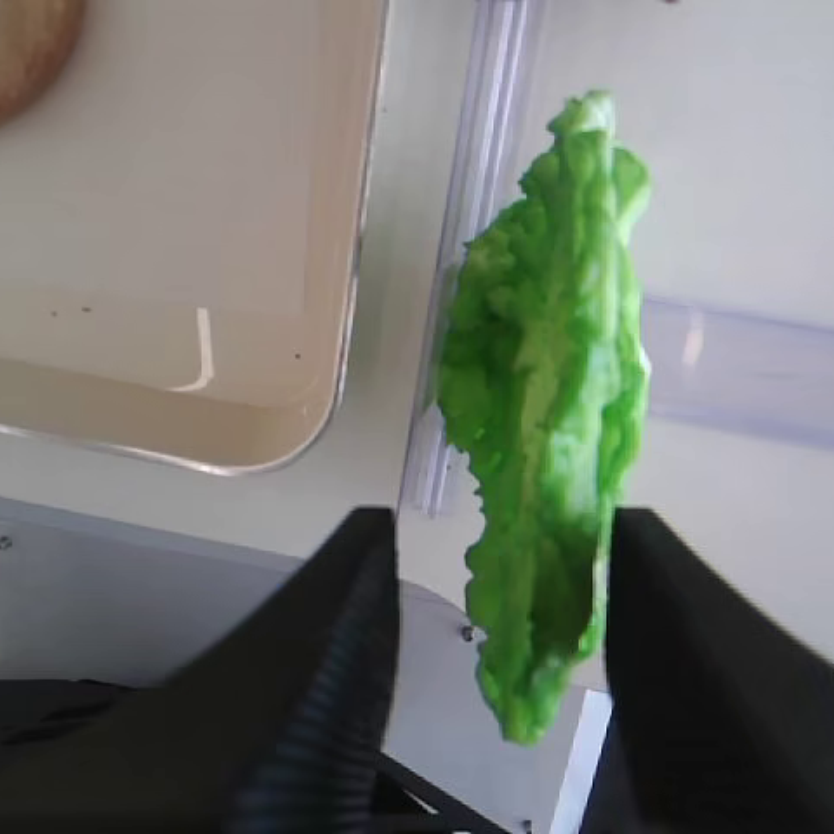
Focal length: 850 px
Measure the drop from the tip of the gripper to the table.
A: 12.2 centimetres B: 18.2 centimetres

A

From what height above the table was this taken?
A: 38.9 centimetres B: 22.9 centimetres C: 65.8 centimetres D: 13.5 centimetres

B

